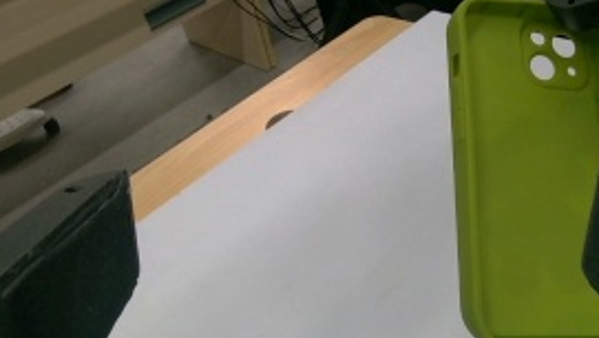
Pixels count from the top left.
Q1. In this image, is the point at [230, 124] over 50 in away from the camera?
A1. No.

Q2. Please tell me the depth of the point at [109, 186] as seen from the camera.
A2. 3.4 in.

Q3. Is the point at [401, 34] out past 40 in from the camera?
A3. No.

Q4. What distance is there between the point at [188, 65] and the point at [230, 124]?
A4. 60.9 in.

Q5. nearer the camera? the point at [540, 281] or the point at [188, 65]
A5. The point at [540, 281].

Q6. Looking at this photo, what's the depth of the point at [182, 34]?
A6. 88.2 in.

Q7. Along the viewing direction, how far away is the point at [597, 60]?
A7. 8.6 in.

